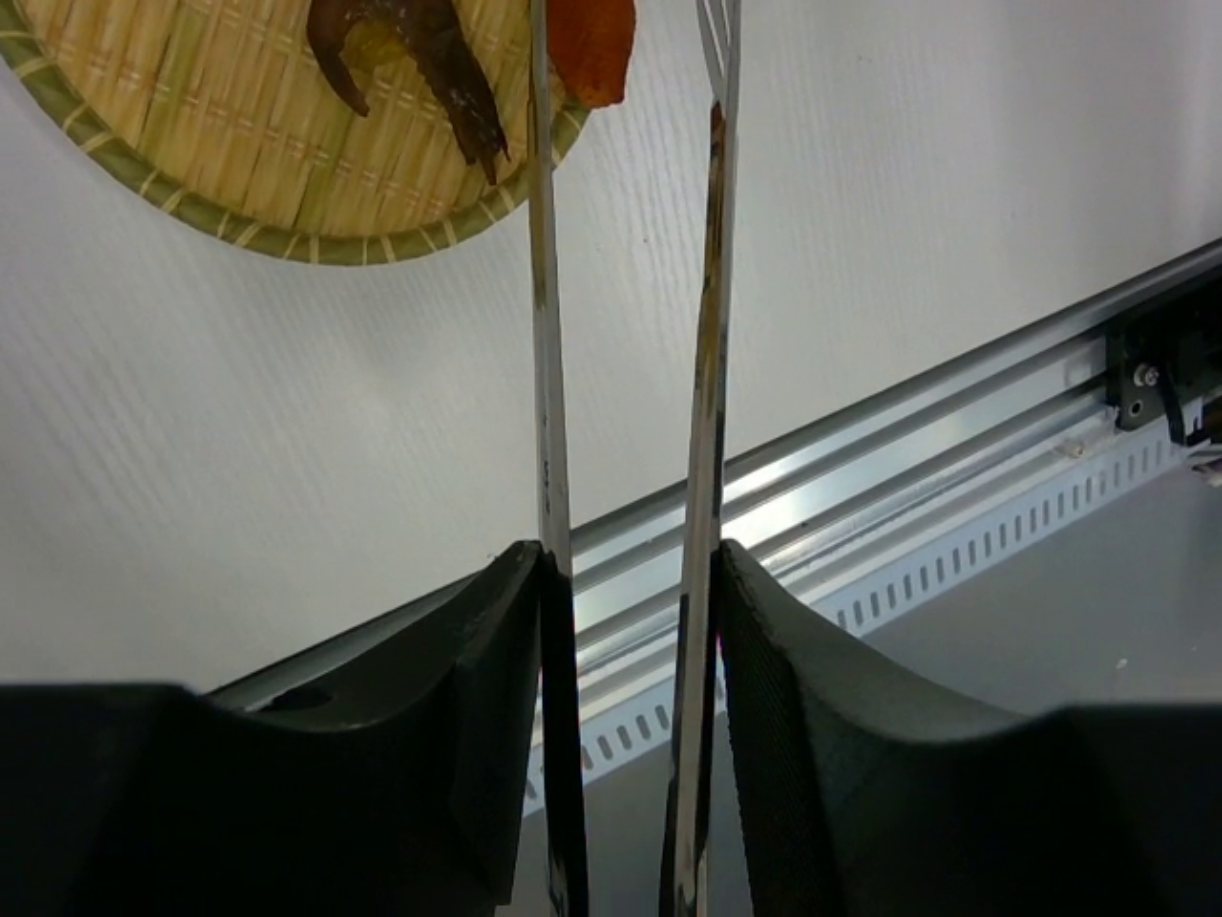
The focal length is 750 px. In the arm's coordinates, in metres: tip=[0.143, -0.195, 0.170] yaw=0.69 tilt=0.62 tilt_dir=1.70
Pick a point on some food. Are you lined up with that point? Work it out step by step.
Food: at (592, 33)
Going straight down, the gripper lands at: (481, 375)
Error right in the picture ≈ 0.035 m
Error up in the picture ≈ 0.113 m
Picture right, in the arm's axes = (cos(yaw), sin(yaw)) = (cos(0.69), sin(0.69)) = (0.771, 0.637)
Picture up, in the arm's axes = (-sin(yaw), cos(yaw)) = (-0.637, 0.771)
Move = error right * picture right + error up * picture up = 0.035 * (0.771, 0.637) + 0.113 * (-0.637, 0.771) = (-0.045, 0.109) m
Goal = tip + move = (0.143, -0.195) + (-0.045, 0.109) = (0.098, -0.086) m
Length of the move = sqrt((-0.045)^2 + 0.109^2) = 0.118 m
Lined up (within 0.02 m)? 0.118 >= 0.02, so no
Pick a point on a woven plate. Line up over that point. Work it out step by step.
Woven plate: at (201, 100)
Going straight down, the gripper lands at: (481, 375)
Error right in the picture ≈ -0.079 m
Error up in the picture ≈ 0.095 m
Picture right, in the arm's axes = (cos(yaw), sin(yaw)) = (cos(0.69), sin(0.69)) = (0.771, 0.637)
Picture up, in the arm's axes = (-sin(yaw), cos(yaw)) = (-0.637, 0.771)
Move = error right * picture right + error up * picture up = -0.079 * (0.771, 0.637) + 0.095 * (-0.637, 0.771) = (-0.121, 0.023) m
Goal = tip + move = (0.143, -0.195) + (-0.121, 0.023) = (0.022, -0.172) m
Length of the move = sqrt((-0.121)^2 + 0.023^2) = 0.123 m
Already lined up (within 0.02 m)? 0.123 >= 0.02, so no
